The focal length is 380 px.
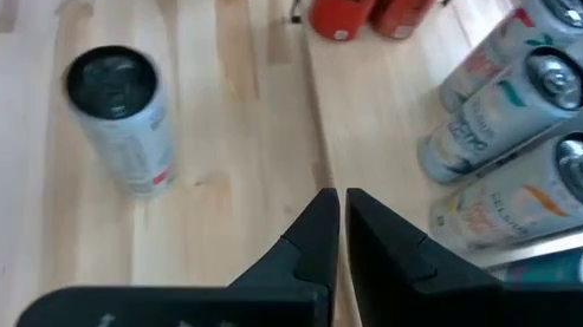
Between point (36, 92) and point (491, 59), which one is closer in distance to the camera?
point (491, 59)

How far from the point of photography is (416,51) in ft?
1.464

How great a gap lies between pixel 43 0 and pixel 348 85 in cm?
35.1

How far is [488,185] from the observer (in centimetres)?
28.5

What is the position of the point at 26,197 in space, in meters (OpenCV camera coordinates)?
(-0.233, 0.030, 0.352)

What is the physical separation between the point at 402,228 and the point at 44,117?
0.405 meters

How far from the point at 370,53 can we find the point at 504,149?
0.633ft

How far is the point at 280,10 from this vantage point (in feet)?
1.608

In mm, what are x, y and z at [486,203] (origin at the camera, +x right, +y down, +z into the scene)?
(149, 31, 286)

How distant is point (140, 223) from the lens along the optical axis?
36.2cm

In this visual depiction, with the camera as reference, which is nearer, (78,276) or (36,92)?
(78,276)

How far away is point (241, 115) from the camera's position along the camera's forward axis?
423mm

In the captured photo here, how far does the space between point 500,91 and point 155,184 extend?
0.295 m

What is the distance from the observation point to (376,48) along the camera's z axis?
1.427 ft

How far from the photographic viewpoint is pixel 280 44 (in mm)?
469

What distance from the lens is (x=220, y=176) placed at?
392mm

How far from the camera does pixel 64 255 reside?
341 mm

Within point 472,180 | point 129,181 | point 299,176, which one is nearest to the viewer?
point 129,181

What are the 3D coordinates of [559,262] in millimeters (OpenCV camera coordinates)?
(178, 66, 246)

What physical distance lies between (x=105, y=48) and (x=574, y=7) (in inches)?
13.95

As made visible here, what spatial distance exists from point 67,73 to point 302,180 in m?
0.237

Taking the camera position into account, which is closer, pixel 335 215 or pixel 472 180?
pixel 335 215

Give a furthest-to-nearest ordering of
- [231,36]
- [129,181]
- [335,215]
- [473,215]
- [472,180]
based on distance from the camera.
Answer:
[231,36], [472,180], [129,181], [473,215], [335,215]
